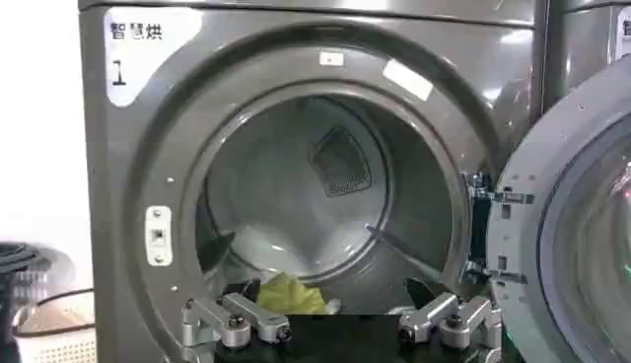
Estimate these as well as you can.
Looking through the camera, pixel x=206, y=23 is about 20.3 cm away.
